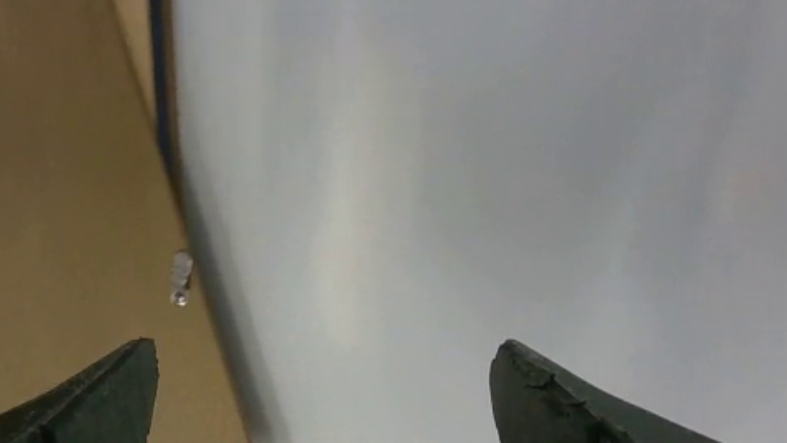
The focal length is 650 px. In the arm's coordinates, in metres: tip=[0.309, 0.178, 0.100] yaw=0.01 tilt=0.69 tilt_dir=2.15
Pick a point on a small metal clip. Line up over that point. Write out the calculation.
Small metal clip: pixel (183, 260)
Going straight down, the gripper lands at: (424, 256)
Error right in the picture ≈ -0.088 m
Error up in the picture ≈ -0.007 m
Picture right, in the arm's axes = (cos(yaw), sin(yaw)) = (cos(0.01), sin(0.01)) = (1.000, 0.010)
Picture up, in the arm's axes = (-sin(yaw), cos(yaw)) = (-0.010, 1.000)
Move = error right * picture right + error up * picture up = -0.088 * (1.000, 0.010) + (-0.007) * (-0.010, 1.000) = (-0.088, -0.008) m
New position = tip + move = (0.309, 0.178) + (-0.088, -0.008) = (0.221, 0.170) m
Length of the move = sqrt((-0.088)^2 + (-0.008)^2) = 0.088 m
Lined up before the move (within 0.02 m)? 0.088 >= 0.02, so no
